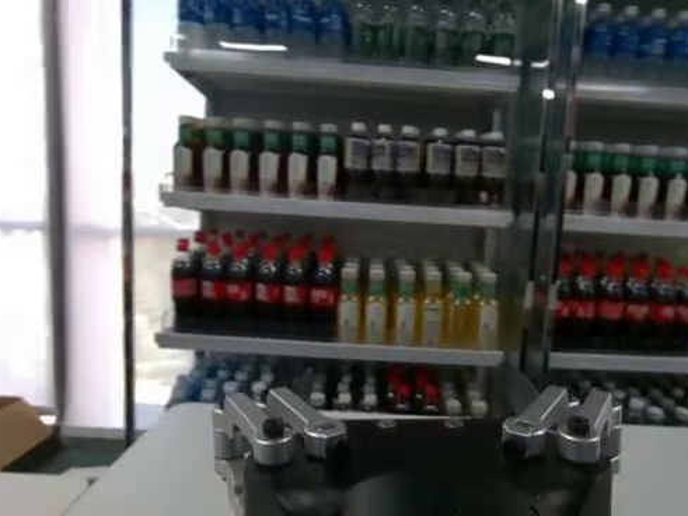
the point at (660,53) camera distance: 3.6 ft.
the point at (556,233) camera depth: 3.4 ft.
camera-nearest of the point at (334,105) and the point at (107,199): The point at (334,105).
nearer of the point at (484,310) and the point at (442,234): The point at (484,310).
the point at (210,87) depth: 4.7 ft.
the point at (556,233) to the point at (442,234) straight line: 1.6 ft.
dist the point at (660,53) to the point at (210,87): 4.1 ft.
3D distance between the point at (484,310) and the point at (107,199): 4.8 ft.
